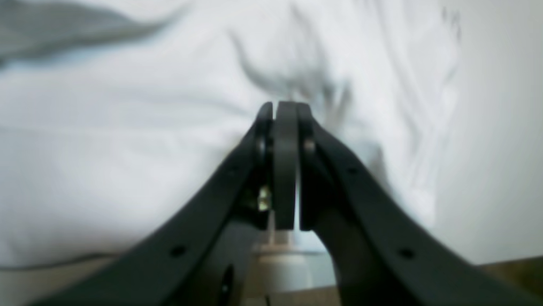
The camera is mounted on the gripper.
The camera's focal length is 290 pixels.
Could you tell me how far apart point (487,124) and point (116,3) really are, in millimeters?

204mm

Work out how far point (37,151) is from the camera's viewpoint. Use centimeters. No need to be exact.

15cm

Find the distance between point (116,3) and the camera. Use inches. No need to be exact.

6in

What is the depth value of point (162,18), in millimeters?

147mm

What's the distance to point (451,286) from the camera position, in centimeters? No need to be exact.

5cm

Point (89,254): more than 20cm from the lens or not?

no

